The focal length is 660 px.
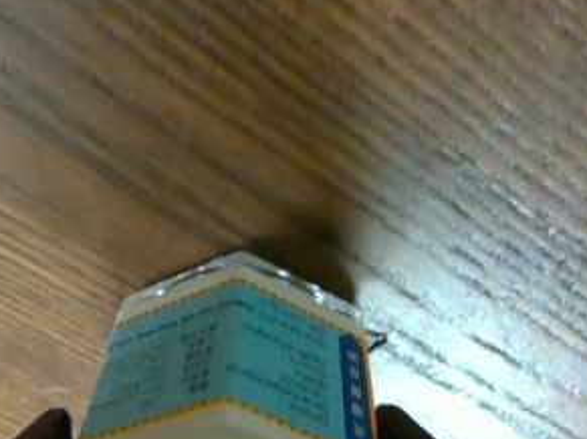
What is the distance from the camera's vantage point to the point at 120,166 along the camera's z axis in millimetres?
95

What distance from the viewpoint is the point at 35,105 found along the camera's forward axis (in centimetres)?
8.9

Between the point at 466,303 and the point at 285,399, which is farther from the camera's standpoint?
the point at 466,303

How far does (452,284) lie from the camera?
10.7 cm

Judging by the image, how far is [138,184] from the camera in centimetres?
9.7

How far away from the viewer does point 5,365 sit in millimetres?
119

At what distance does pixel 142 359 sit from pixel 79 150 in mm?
32

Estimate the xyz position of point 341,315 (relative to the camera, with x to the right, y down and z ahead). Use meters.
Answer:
(0.007, 0.015, 0.102)

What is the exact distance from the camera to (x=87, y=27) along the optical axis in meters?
0.083

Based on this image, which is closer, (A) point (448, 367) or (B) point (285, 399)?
(B) point (285, 399)

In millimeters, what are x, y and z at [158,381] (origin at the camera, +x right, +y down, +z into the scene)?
(-17, 20, 82)

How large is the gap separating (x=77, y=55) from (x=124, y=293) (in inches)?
1.64

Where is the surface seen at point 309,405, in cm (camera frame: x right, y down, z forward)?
(0.2, 2.3, 8.2)

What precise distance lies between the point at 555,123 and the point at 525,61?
0.034ft

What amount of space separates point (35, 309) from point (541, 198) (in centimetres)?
8.4

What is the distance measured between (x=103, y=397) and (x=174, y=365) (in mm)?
11

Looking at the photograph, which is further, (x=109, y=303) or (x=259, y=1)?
(x=109, y=303)

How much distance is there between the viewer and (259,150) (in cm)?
9.3

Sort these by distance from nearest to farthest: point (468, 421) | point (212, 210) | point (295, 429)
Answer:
point (295, 429) → point (212, 210) → point (468, 421)

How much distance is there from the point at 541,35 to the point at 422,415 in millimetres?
72

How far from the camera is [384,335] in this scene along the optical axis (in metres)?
0.113

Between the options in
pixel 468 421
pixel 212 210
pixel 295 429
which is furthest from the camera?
pixel 468 421

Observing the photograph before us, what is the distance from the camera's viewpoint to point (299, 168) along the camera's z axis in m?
0.095
